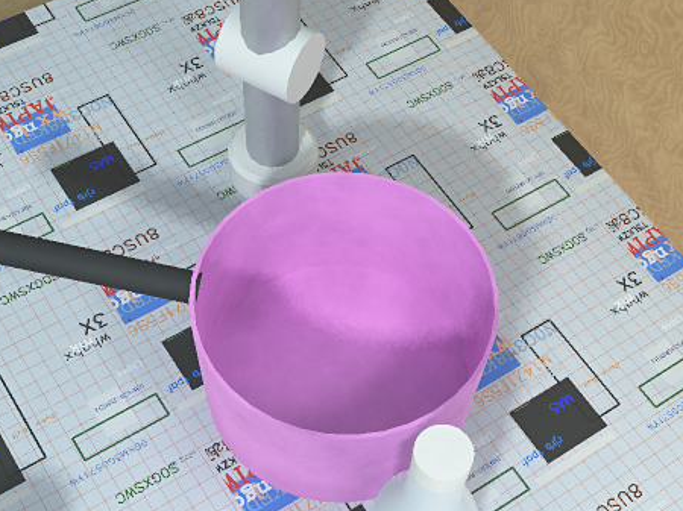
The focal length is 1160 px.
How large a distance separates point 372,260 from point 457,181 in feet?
0.377

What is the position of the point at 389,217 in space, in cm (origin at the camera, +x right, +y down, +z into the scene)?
(3.4, -2.7, 83.2)

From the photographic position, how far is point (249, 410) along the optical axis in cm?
70.4

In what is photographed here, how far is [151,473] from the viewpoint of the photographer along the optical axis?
801 mm

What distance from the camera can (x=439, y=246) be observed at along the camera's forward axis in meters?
0.823

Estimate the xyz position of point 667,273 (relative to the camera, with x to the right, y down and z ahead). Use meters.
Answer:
(0.256, 0.014, 0.904)

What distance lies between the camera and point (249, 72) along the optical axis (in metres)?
0.808

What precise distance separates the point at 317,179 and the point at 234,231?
67 mm

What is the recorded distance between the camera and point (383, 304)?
87.6 cm

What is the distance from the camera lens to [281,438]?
0.716 m

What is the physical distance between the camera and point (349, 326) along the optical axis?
34.03 inches

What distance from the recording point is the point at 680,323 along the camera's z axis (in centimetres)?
88.0

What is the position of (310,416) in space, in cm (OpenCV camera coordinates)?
(-2.2, 11.4, 82.4)

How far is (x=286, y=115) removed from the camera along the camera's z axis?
0.856m
